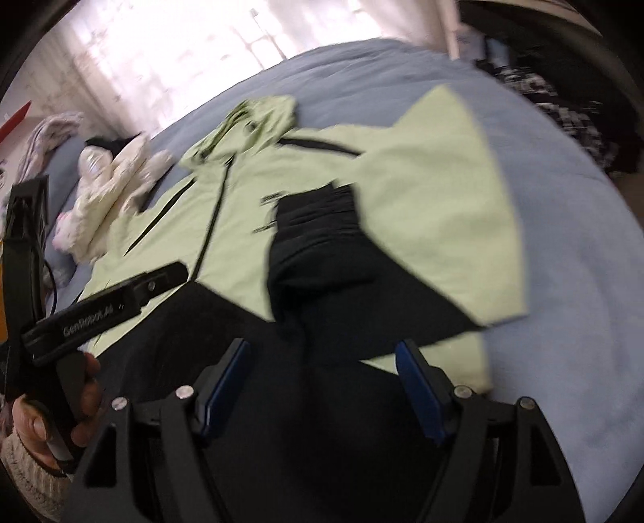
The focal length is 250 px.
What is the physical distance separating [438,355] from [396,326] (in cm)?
3.4

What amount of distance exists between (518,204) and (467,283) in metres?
0.112

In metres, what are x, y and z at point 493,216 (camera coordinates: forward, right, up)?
(0.167, 0.142, 0.052)

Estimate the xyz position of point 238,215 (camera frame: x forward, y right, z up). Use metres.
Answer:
(0.300, -0.110, 0.081)

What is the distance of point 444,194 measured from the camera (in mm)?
190

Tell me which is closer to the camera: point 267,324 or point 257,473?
point 257,473

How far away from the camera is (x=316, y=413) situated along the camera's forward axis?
14.3cm

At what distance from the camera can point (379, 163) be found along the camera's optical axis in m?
0.239

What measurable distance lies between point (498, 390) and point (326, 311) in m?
0.134

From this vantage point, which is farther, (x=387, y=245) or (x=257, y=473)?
(x=387, y=245)

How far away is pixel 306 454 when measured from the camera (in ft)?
0.418

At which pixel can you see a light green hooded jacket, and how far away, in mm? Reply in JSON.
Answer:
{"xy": [435, 193], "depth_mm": 193}

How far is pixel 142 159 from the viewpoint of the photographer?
0.435 m

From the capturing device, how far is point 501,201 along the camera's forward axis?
7.00 inches

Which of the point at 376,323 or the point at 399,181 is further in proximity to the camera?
the point at 399,181

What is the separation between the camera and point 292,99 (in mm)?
400

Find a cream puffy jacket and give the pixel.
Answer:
[117,181]

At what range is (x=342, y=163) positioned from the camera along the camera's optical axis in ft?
0.880

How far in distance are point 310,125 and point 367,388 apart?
1.309 feet
